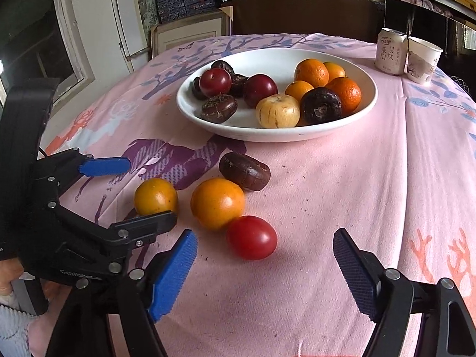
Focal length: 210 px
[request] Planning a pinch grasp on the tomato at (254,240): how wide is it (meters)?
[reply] 0.027 metres
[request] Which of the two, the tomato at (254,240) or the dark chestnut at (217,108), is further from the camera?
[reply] the dark chestnut
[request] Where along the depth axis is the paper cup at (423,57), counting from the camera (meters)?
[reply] 0.256 metres
